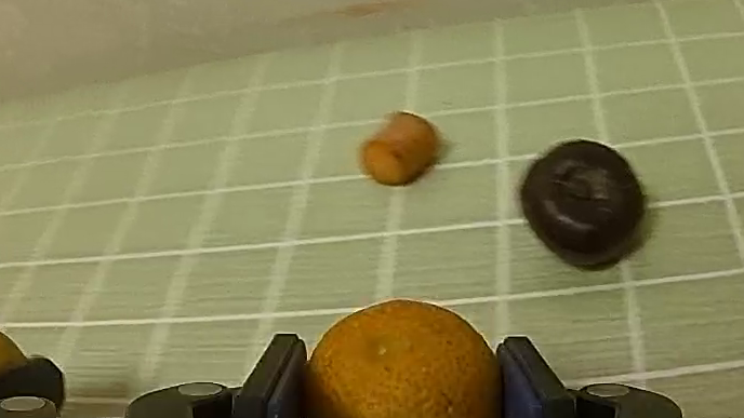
Moving the orange fruit located at (400, 382) only sideways to close the gap with the dark round fruit located at (580, 197), does it go right or left?
right

If the orange fruit located at (400, 382) were perfectly sharp in this shot, would any blur on the dark round fruit located at (580, 197) come from it being behind the focus or in front of the focus?
behind the focus

If the dark round fruit located at (580, 197) must leave the photo by the nearest side, which way does it travel, right or left?
right

When rendering a z-buffer whose values increase with distance from the camera, which has the smaller value, the dark round fruit located at (580, 197) or the orange fruit located at (400, 382)?
the orange fruit

